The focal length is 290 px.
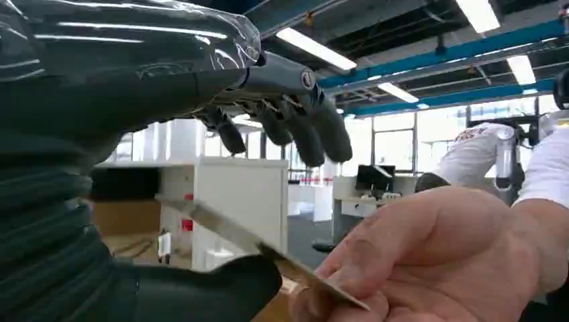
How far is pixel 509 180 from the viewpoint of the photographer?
4.779ft

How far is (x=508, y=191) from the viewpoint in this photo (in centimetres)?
145.6

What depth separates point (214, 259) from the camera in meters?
0.463

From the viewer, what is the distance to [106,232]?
3.045 feet

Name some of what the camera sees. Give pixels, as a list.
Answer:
- thin card (228, 231)
